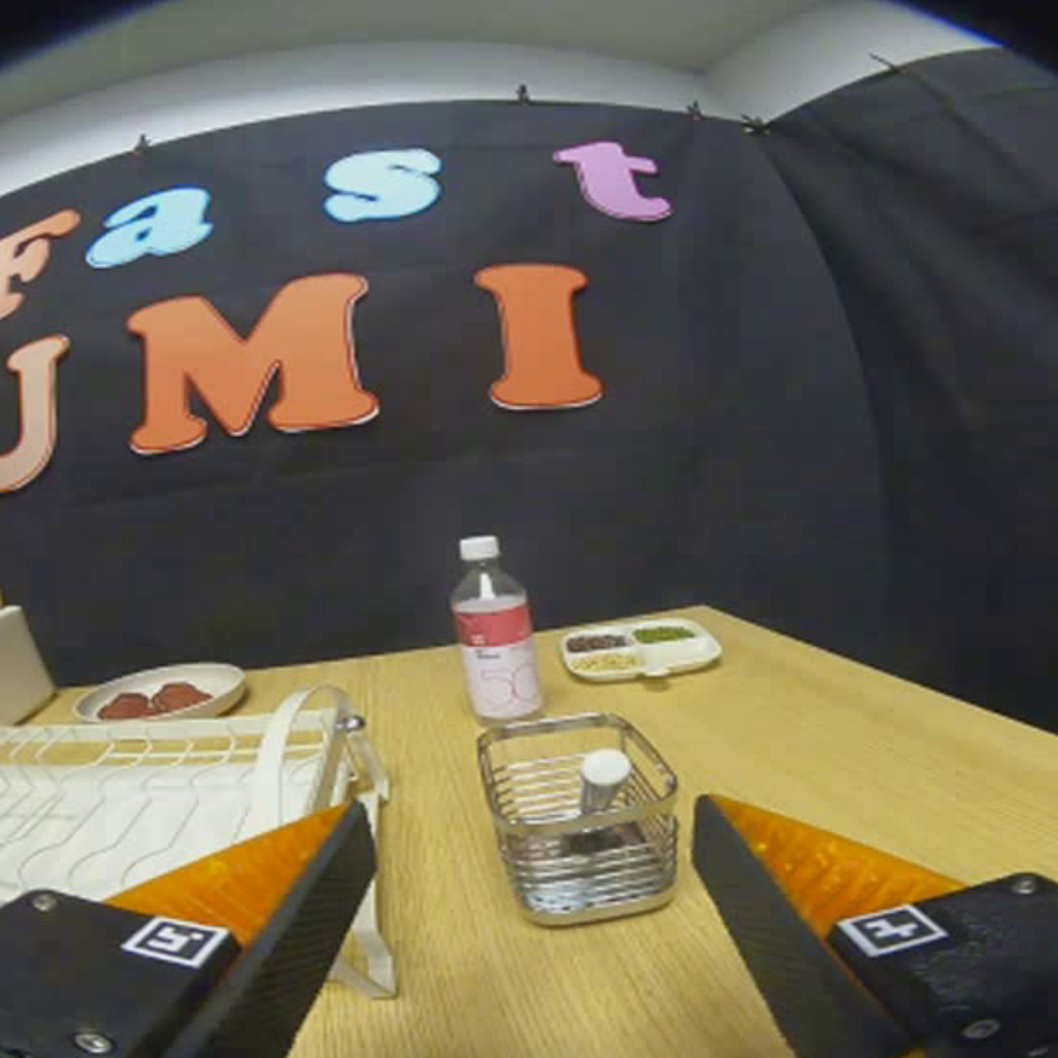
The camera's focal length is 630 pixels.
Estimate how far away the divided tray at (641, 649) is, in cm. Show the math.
Real size ≈ 15.2 cm
Edge pixels: (563, 657), (719, 642)
Size in pixels = √((719 - 563)² + (657 - 642)²) = 157 px
Depth = focal length · real size / size in pixels = 630 · 15.2 / 157 = 61.0 cm
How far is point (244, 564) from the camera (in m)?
0.758
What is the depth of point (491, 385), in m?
0.761
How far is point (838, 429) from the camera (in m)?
0.840
